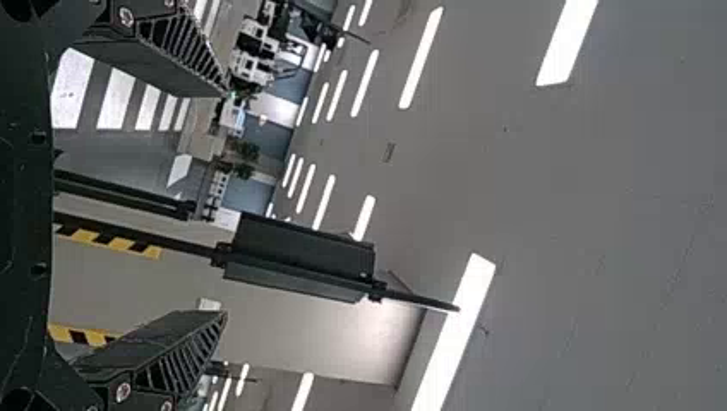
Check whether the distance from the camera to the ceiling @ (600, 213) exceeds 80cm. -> yes
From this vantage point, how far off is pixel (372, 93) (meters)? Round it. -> 5.70m
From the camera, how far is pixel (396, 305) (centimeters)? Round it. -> 270cm
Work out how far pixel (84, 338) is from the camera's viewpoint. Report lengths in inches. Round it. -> 84in
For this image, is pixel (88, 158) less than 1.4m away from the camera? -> no
